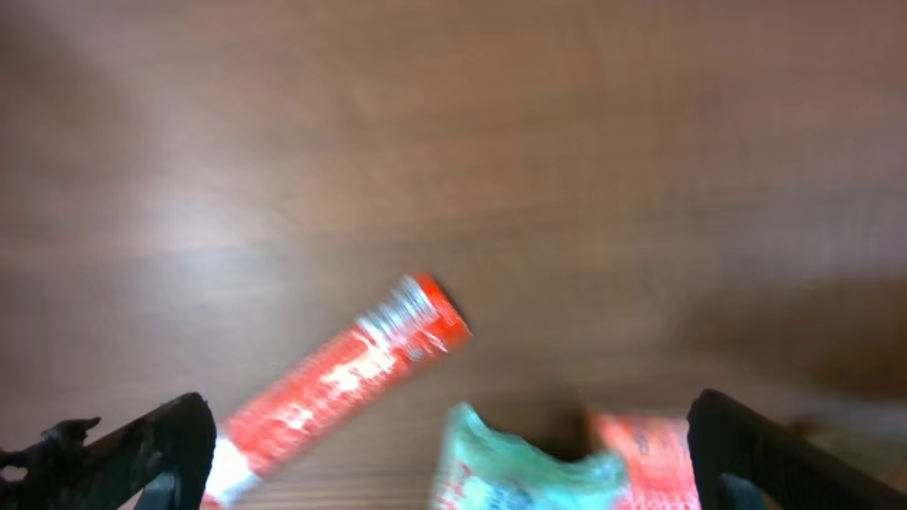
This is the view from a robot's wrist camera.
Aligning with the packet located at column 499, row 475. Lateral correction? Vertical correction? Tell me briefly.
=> I'd say 0.8 in right and 4.2 in down.
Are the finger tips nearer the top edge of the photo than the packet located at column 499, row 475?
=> Yes.
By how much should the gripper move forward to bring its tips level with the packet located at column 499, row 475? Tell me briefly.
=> I'd say 2.8 in.
